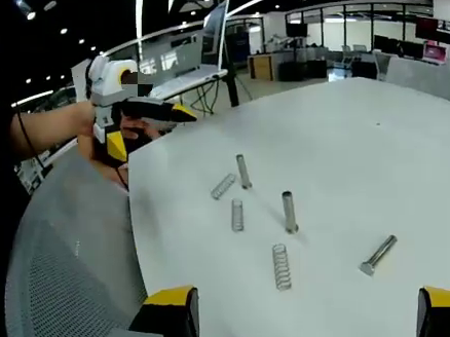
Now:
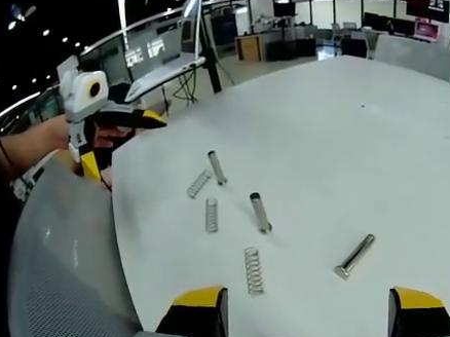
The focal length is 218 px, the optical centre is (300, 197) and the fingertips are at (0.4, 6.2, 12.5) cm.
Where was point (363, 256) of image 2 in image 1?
[386, 255]
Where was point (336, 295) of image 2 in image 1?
[361, 291]
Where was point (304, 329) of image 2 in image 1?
[332, 322]
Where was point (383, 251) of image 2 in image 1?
[405, 251]
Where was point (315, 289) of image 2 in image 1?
[342, 284]
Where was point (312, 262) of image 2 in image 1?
[338, 260]
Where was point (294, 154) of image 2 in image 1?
[316, 164]
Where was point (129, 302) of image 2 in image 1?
[140, 297]
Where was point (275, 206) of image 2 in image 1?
[301, 209]
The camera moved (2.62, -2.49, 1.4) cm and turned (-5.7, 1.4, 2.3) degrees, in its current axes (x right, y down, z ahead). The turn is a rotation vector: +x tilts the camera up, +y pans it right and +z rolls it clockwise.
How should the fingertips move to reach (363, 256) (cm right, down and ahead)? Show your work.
Same point in image 1: (386, 255)
Lens distortion: small
Without the rotation = (386, 255) rotated by (5.7, -1.4, -2.3) degrees = (380, 229)
Shift in y = 229 - 256 = -27 px
Pixels from centre = 229 - 197 = 32 px
Depth = (focal length * move down - pixels from centre * move ahead) / shift = (218 * (-2.49) - 32 * 1.4) / (-27) = (-542.82 - 44.8) / (-27) = -587.62 / (-27) = 21.8 cm
Right of the camera ≈ 6.6 cm
Down from the camera ≈ 6.3 cm
From the fingertips = (right, down, depth) - fingertips = (6.6, 6.3, 21.8) - (0.4, 6.2, 12.5) = (6.2, 0.1, 9.3) cm
Between the fingers? no
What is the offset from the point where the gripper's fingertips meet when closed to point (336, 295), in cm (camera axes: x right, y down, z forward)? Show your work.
Same point in image 1: (361, 291)
Lens distortion: noticeable, but triangulation still works here
Without the rotation = (361, 291) rotated by (5.7, -1.4, -2.3) degrees = (356, 263)
Shift in y = 263 - 295 = -32 px
Pixels from centre = 263 - 197 = 66 px
Depth = (focal length * move down - pixels from centre * move ahead) / shift = (218 * (-2.49) - 66 * 1.4) / (-32) = (-542.82 - 92.4) / (-32) = -635.22 / (-32) = 19.9 cm
Right of the camera ≈ 3.5 cm
Down from the camera ≈ 9.7 cm
From the fingertips = (right, down, depth) - fingertips = (3.5, 9.7, 19.9) - (0.4, 6.2, 12.5) = (3.1, 3.5, 7.4) cm
Between the fingers? no
